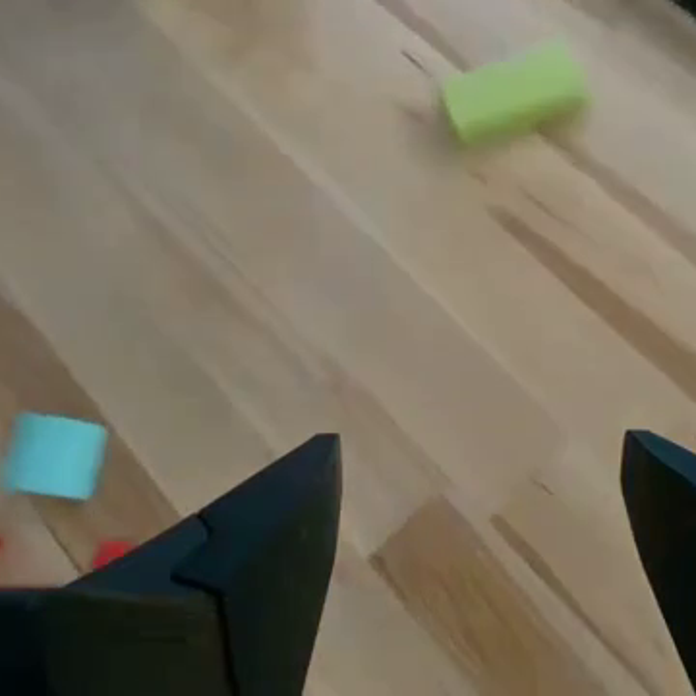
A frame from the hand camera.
Operator: How far is the yellow-green bar @ column 513, row 91 to the teal cube @ column 55, row 459? Answer in centimeters. Reply in plain English.
Robot: From the yellow-green bar to the teal cube it is 24.2 cm.
Operator: How wide must the gripper open to fit around the yellow-green bar? Answer in centimeters. Reply in plain English.
Robot: The real width of the yellow-green bar is roughly 3.3 cm.
Operator: What's the camera's distance to the teal cube? Answer in centimeters. Reply in plain English.
Robot: Seen from the camera, the teal cube lies at a depth of 24.3 cm.
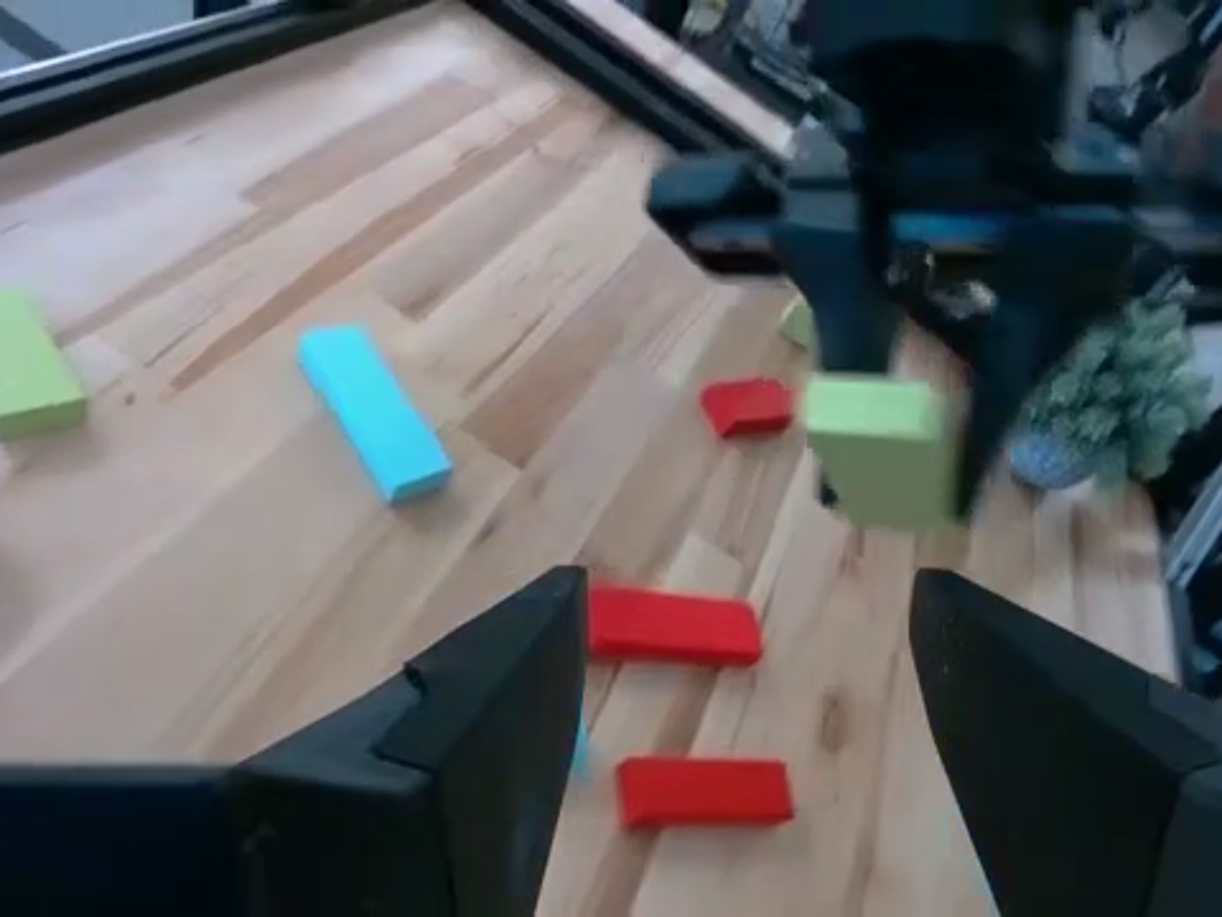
Operator: How wide must the gripper open to fit around the teal bar? Answer in centimeters. Reply in plain English.
Robot: The real width of the teal bar is roughly 3.3 cm.
Operator: What's the camera's distance to the teal bar? Answer in centimeters. Reply in plain English.
Robot: Seen from the camera, the teal bar lies at a depth of 36.9 cm.
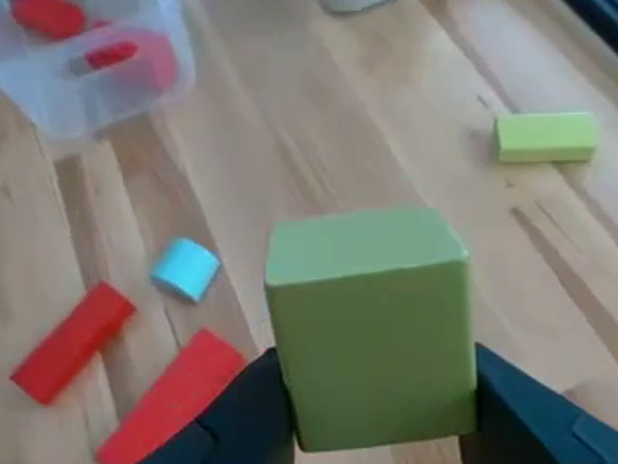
Operator: How wide must the gripper open to fit around the yellow-green cube? Answer in centimeters. Reply in plain English.
Robot: The real width of the yellow-green cube is roughly 2.9 cm.
Operator: What's the camera's distance to the yellow-green cube? Answer in centimeters. Reply in plain English.
Robot: Seen from the camera, the yellow-green cube lies at a depth of 8.5 cm.
